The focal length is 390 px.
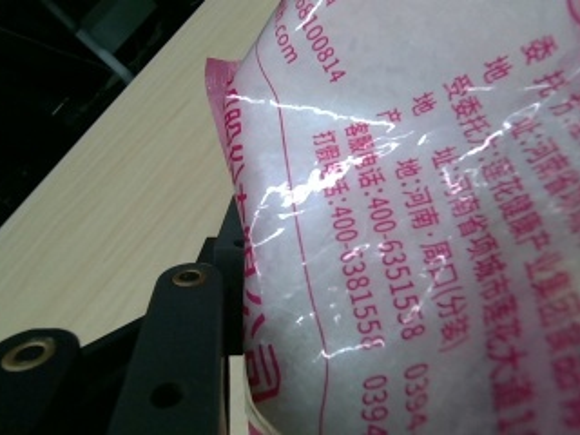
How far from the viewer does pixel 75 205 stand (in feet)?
1.176

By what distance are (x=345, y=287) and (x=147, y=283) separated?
0.723ft

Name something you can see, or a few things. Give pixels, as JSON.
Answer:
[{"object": "packet", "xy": [479, 207]}]

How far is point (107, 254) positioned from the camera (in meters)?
0.303

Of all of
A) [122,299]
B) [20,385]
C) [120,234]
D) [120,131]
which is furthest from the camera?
[120,131]

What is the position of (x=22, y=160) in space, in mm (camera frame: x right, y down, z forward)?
(-1062, -227, 1576)

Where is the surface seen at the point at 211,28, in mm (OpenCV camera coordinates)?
(-78, -188, 391)

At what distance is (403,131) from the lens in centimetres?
8.2

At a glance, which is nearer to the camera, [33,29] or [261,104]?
[261,104]

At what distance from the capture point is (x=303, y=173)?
0.089 m

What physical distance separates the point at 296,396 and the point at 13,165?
1.926 meters

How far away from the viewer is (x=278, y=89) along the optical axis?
96mm

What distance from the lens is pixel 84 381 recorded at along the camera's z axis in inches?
2.44

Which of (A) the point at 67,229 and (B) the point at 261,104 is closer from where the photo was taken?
(B) the point at 261,104

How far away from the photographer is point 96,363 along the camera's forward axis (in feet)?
0.213

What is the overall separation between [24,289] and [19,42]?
1.541 m

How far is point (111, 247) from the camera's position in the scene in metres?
0.304

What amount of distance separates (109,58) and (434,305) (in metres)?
1.640
